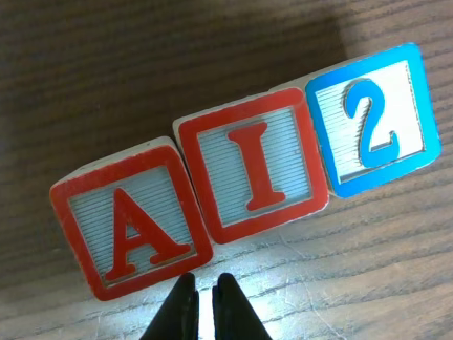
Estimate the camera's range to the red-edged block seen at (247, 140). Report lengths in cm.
7.7 cm.
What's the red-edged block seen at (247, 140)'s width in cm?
3.0 cm.
